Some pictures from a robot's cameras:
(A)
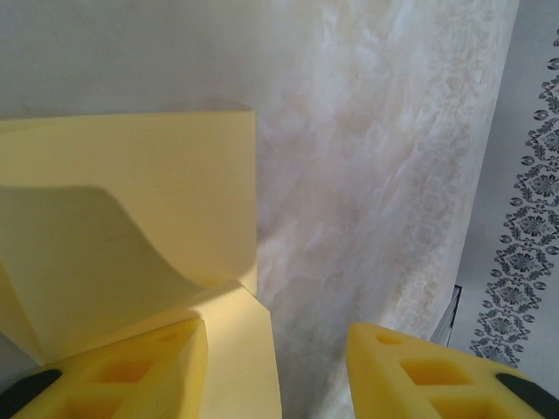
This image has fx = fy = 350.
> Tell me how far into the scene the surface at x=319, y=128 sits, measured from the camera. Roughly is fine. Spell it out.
Twelve centimetres.
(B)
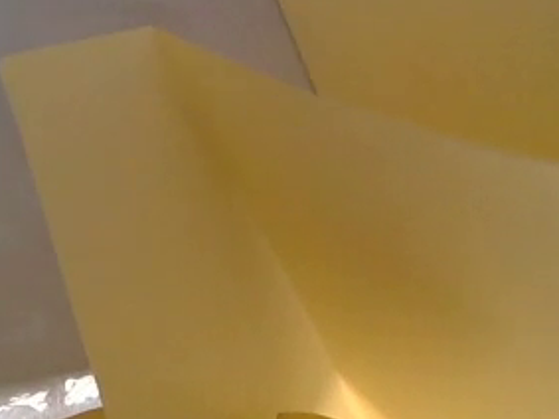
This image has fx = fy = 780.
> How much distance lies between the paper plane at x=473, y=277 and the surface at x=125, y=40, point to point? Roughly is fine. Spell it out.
Six centimetres.
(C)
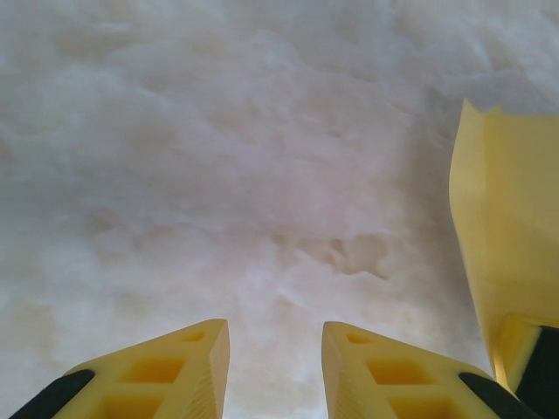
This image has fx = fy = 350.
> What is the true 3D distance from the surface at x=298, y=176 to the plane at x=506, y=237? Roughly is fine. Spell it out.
Thirteen centimetres.
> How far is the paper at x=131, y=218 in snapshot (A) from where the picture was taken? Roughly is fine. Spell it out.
Seven centimetres.
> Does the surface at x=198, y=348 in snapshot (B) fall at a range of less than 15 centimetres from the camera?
Yes.
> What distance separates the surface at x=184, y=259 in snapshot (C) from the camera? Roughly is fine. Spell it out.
Eighteen centimetres.
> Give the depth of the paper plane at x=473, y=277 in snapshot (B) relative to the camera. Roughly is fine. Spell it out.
Twelve centimetres.
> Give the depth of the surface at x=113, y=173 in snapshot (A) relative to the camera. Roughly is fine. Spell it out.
Seven centimetres.
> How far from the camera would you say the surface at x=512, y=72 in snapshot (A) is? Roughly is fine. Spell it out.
Forty-three centimetres.
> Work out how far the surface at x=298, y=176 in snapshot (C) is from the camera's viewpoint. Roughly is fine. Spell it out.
Twenty-one centimetres.
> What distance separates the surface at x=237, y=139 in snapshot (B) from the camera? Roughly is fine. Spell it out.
Ten centimetres.
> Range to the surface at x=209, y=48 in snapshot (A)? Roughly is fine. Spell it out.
Eight centimetres.
